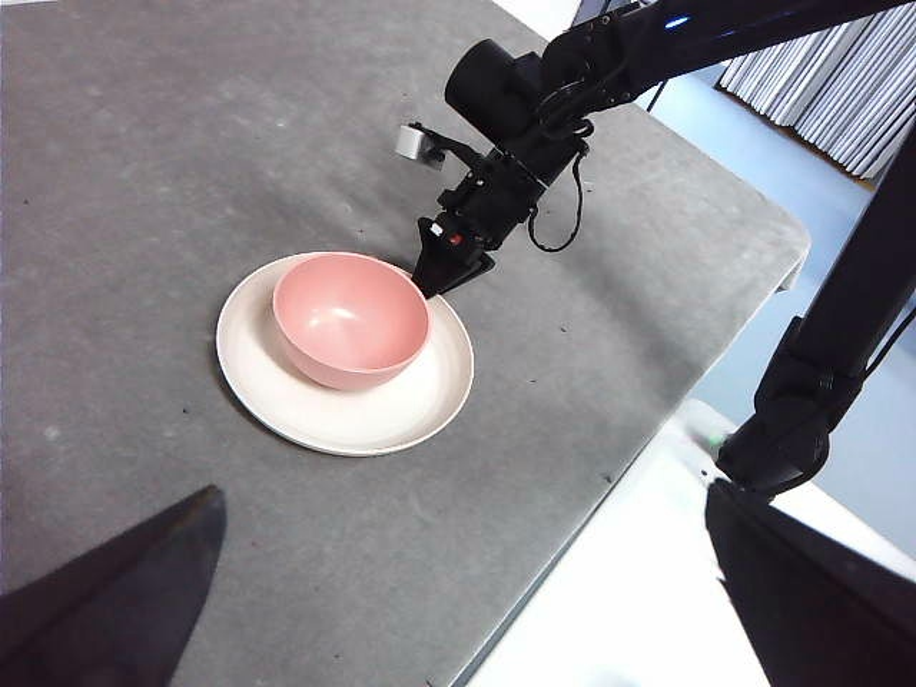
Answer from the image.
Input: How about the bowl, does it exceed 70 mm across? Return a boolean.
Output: true
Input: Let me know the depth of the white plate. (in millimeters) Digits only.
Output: 506
